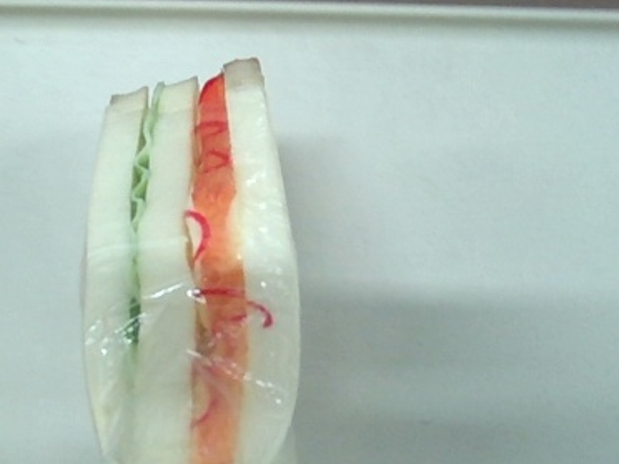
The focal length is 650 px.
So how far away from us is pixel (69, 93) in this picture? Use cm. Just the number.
26.5
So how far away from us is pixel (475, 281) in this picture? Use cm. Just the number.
28.7
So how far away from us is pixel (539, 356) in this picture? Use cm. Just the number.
29.3
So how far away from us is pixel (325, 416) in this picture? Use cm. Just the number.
28.6
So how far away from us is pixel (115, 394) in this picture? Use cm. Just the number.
12.3
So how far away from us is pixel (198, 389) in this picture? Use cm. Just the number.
12.3
